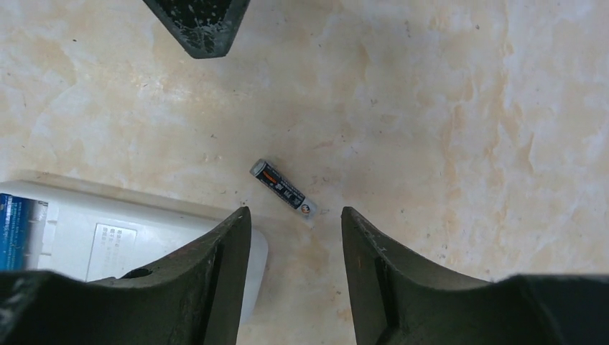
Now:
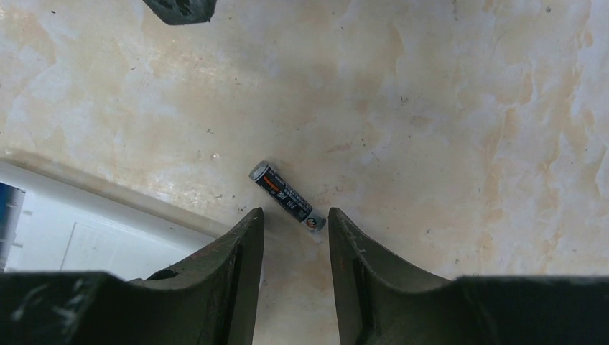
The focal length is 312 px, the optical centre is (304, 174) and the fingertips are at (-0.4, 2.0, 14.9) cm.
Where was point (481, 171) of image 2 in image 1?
[440, 157]
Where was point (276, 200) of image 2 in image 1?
[274, 191]
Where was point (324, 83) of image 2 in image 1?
[308, 91]
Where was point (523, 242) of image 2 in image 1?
[479, 215]
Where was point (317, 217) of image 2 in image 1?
[310, 203]
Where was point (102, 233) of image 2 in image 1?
[122, 230]
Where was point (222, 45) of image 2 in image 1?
[222, 63]
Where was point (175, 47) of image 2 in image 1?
[181, 66]
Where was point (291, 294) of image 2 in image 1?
[291, 276]
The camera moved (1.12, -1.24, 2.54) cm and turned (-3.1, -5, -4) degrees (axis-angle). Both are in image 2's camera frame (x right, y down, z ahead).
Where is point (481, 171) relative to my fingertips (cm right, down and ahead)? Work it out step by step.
Same point in image 1: (440, 157)
Lens distortion: small
With the camera's turn undone = (440, 157) rotated by (3.1, 5, 4) degrees = (476, 150)
Shift in y = 150 - 171 = -21 px
Pixels from centre = 150 - 174 = -24 px
Depth = (focal length · move down - pixels from centre · move ahead) / shift = (312 · (-1.24) - (-24) · 2.54) / (-21) = (-386.88 - (-60.96)) / (-21) = -325.92 / (-21) = 15.5 cm
Right of the camera = (x - centre x) · depth / focal length = (481 - 304) · 15.5 / 312 = 8.8 cm
Down from the camera = (y - centre y) · depth / focal length = (171 - 174) · 15.5 / 312 = -0.1 cm
Offset = (right, down, depth) - fingertips = (8.8, -0.1, 15.5) - (-0.4, 2.0, 14.9) = (9.2, -2.1, 0.6) cm
If I closed now, would that point be between the fingertips? no
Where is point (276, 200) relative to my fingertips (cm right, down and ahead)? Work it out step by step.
Same point in image 1: (274, 191)
Lens distortion: small
With the camera's turn undone = (274, 191) rotated by (3.1, 5, 4) degrees = (301, 173)
Shift in y = 173 - 200 = -27 px
Pixels from centre = 173 - 174 = -1 px
Depth = (focal length · move down - pixels from centre · move ahead) / shift = (312 · (-1.24) - (-1) · 2.54) / (-27) = (-386.88 - (-2.54)) / (-27) = -384.34 / (-27) = 14.2 cm
Right of the camera = (x - centre x) · depth / focal length = (276 - 304) · 14.2 / 312 = -1.3 cm
Down from the camera = (y - centre y) · depth / focal length = (200 - 174) · 14.2 / 312 = 1.2 cm
Offset = (right, down, depth) - fingertips = (-1.3, 1.2, 14.2) - (-0.4, 2.0, 14.9) = (-0.9, -0.8, -0.7) cm
If I closed now, would that point be between the fingertips? maybe
